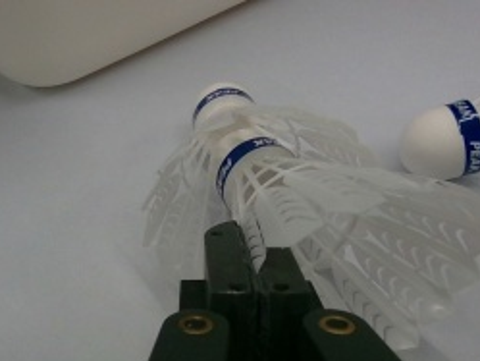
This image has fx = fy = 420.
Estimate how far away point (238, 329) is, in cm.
7.6
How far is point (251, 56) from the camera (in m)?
0.20
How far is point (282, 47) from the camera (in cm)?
20.7
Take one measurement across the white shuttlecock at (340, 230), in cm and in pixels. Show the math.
Physical size ≈ 9.7 cm
Endpoints: (165, 167), (475, 279)
Size in pixels = √((475 - 165)² + (279 - 167)²) = 330 px
